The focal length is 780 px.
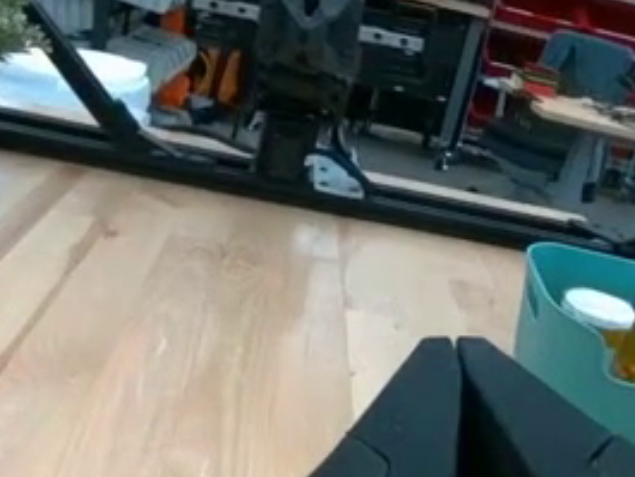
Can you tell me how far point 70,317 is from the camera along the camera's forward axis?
0.477 meters

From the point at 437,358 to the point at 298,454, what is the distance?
1.028ft

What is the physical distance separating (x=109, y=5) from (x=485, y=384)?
282.0cm

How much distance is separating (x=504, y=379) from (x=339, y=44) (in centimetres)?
49.4

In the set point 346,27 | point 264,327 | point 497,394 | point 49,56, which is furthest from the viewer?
point 49,56

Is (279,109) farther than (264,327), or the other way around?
(279,109)

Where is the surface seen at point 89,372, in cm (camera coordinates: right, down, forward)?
(-12.1, 7.2, 42.6)

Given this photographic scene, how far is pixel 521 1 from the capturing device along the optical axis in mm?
4421

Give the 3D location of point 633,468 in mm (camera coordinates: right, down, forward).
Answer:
(28, 20, 66)

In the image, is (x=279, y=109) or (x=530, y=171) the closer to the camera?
(x=279, y=109)

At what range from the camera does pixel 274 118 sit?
0.741 meters

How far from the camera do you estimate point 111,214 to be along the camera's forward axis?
25.23 inches

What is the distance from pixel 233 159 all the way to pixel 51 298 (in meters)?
0.325

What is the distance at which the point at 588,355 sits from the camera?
1.380 ft

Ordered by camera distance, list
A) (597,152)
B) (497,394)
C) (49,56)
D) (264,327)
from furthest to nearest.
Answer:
1. (597,152)
2. (49,56)
3. (264,327)
4. (497,394)

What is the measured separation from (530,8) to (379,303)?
4.249 metres

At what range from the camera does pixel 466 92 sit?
411.5 cm

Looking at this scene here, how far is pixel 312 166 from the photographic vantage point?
786mm

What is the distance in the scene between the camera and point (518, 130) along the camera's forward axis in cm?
347.9

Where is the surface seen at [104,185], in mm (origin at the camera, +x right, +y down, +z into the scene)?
(-187, -47, 705)

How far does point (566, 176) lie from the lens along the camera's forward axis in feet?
10.257

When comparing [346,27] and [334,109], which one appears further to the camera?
[334,109]

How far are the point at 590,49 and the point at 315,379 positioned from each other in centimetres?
315.8
